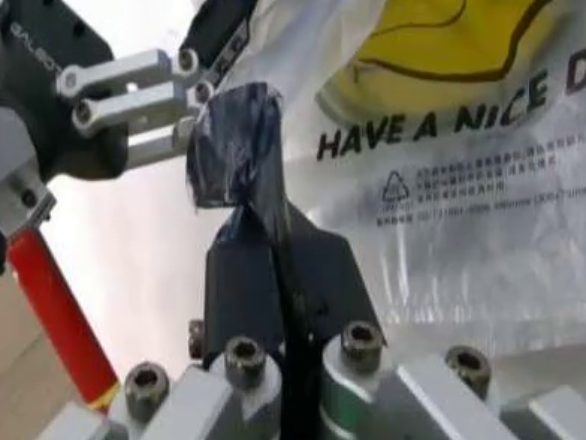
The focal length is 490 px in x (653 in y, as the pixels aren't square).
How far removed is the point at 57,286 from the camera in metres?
0.883

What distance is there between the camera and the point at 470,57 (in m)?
0.298

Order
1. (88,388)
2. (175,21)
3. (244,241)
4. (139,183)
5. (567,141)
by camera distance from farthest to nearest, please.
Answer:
(88,388) → (139,183) → (175,21) → (567,141) → (244,241)

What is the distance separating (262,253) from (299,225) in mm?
15

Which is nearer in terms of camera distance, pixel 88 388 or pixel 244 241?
pixel 244 241

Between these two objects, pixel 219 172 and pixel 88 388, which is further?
pixel 88 388

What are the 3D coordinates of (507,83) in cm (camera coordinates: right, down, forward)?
(12.0, -5.8, 29.6)

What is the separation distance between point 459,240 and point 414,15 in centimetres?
11.0

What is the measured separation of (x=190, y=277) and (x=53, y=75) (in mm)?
444

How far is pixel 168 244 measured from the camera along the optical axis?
61.9 centimetres

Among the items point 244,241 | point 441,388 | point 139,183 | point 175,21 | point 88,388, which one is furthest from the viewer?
point 88,388

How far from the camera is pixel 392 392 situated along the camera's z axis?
0.282 feet

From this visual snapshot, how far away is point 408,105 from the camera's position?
318 mm

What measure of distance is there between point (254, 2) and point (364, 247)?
0.180 metres

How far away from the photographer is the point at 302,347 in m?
0.104

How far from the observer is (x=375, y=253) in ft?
1.154

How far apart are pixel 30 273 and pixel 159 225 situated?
435 mm

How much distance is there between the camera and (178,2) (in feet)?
1.487

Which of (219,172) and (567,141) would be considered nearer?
(219,172)

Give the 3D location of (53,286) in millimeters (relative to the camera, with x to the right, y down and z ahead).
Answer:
(-465, 97, 881)

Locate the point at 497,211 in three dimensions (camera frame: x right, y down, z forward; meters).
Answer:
(0.122, -0.004, 0.318)

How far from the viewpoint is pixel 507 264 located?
0.322 meters

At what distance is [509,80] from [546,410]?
0.799ft
